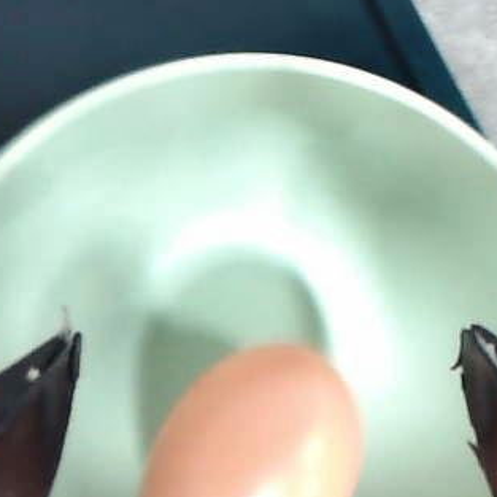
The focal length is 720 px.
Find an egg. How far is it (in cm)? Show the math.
Position in the image: (251, 475)
Endpoints: (151, 451), (361, 451)
Size in the image = 361 − 151 = 210 px
Physical size ≈ 4.8 cm
Depth = focal length × physical size ÷ size in the image = 720 × 4.8 ÷ 210 = 16.5 cm
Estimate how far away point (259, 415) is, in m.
0.16
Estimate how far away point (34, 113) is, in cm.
19.7
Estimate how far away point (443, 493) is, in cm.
16.6
